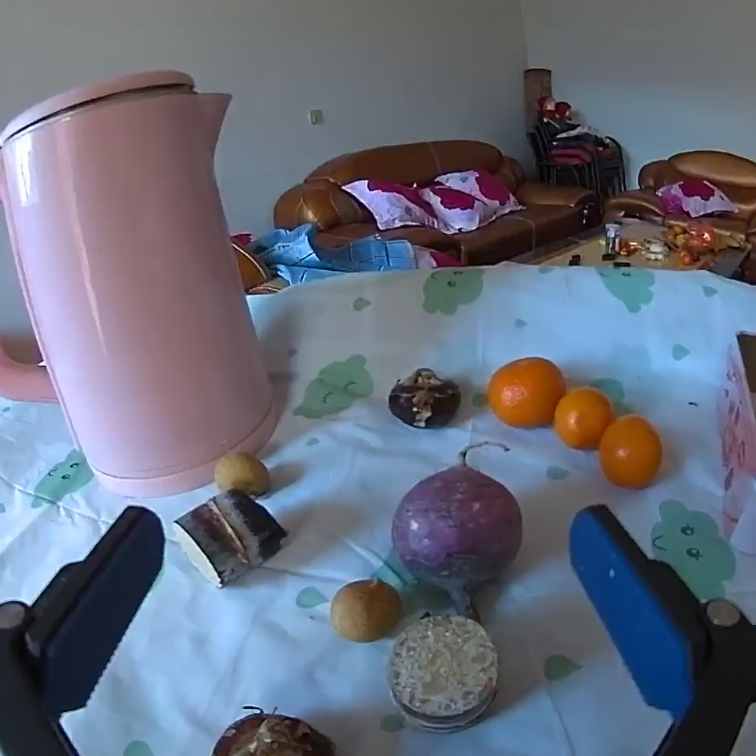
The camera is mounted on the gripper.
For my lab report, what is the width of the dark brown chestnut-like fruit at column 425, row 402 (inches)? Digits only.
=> 1.6
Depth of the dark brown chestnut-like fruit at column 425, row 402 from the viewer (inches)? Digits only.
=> 11.2
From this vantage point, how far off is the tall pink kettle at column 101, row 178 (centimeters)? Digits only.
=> 19.9
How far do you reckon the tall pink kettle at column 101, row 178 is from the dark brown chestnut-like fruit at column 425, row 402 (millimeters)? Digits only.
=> 215
